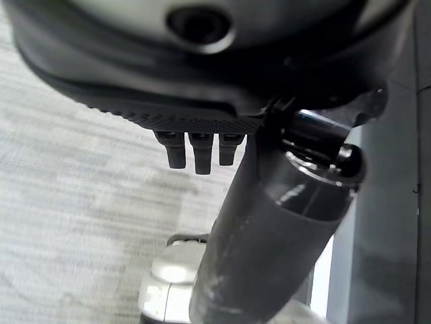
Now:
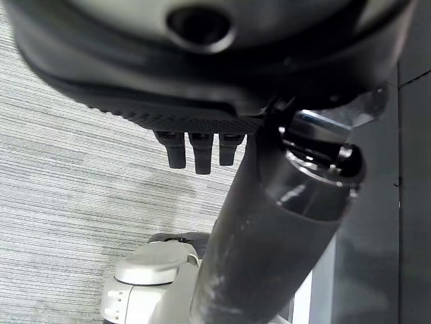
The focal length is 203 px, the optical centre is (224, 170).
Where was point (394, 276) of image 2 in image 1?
[408, 281]
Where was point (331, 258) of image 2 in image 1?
[349, 263]
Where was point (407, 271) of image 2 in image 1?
[421, 277]
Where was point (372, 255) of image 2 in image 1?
[387, 260]
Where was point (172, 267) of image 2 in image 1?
hidden
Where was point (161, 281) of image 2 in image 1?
hidden
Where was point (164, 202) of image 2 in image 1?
[182, 204]
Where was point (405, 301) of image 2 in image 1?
[418, 306]
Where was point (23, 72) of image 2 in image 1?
hidden
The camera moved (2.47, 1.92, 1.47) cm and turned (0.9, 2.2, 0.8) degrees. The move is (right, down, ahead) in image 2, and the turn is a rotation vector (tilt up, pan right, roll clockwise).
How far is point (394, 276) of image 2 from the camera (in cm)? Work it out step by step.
Same point in image 1: (408, 281)
Lens distortion: small
Without the rotation = (408, 281) rotated by (-0.9, -2.2, -0.8) degrees = (397, 279)
Disparity in x = 397 − 394 = 3 px, too small to triangulate
Estimated depth ≈ 59.4 cm
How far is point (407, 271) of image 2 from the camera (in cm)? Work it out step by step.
Same point in image 1: (421, 277)
Lens distortion: small
Without the rotation = (421, 277) rotated by (-0.9, -2.2, -0.8) degrees = (409, 275)
Disparity in y = 275 − 271 = 4 px, too small to triangulate
Estimated depth ≈ 57.9 cm
